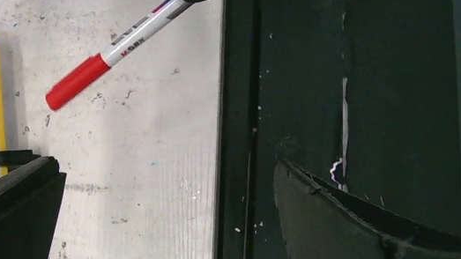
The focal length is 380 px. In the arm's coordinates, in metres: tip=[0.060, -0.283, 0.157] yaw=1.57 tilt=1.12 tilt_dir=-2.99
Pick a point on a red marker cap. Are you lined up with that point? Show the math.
Red marker cap: at (93, 67)
Where the gripper would land if it went straight down: (229, 185)
Offset right in the image ≈ -0.051 m
Offset up in the image ≈ 0.056 m
Image right, in the arm's axes = (cos(yaw), sin(yaw)) = (cos(1.57), sin(1.57)) = (0.001, 1.000)
Image up, in the arm's axes = (-sin(yaw), cos(yaw)) = (-1.000, 0.001)
Move = offset right · image right + offset up · image up = -0.051 · (0.001, 1.000) + 0.056 · (-1.000, 0.001) = (-0.056, -0.051) m
New position = tip + move = (0.060, -0.283) + (-0.056, -0.051) = (0.004, -0.334) m
Length of the move = √((-0.056)² + (-0.051)²) = 0.076 m
Lined up (within 0.02 m)? 0.076 ≥ 0.02, so no
